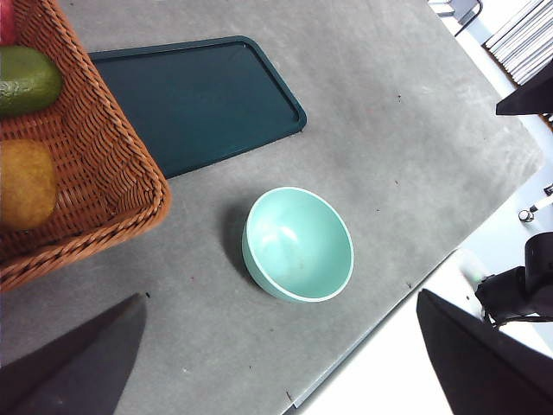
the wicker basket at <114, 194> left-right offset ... 15.3 centimeters left
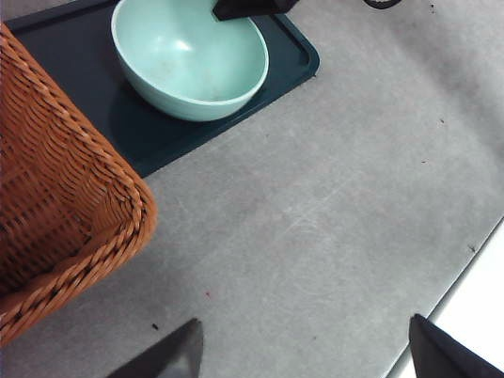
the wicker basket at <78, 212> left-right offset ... 16.0 centimeters left
